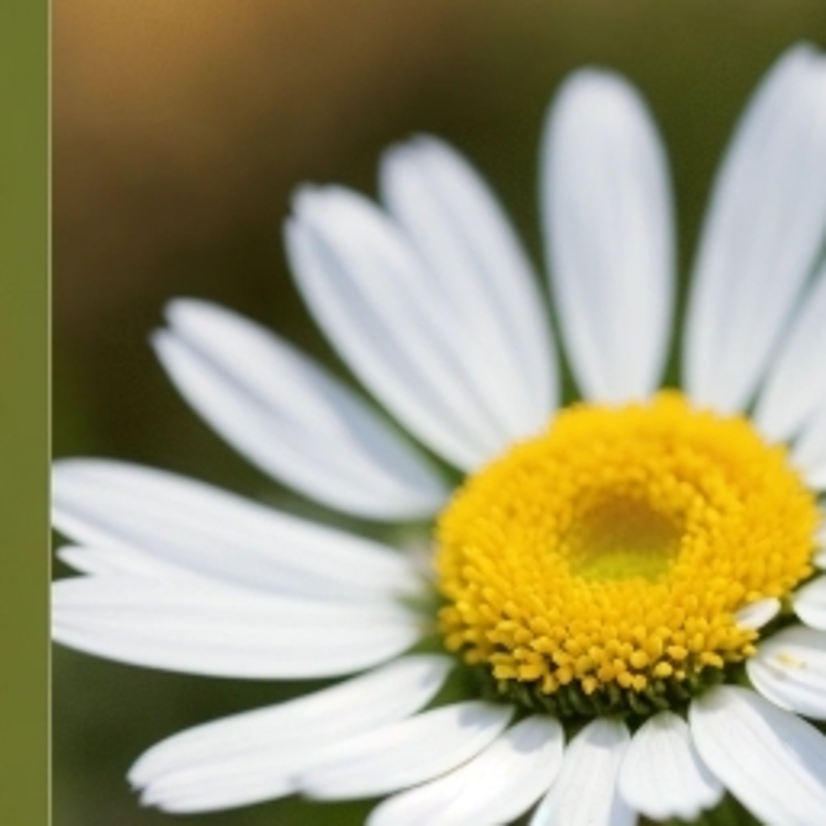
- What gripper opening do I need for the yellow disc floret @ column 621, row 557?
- about 1.5 cm
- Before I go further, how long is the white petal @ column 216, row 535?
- about 1.5 cm
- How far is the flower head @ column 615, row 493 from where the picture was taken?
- about 14.1 cm
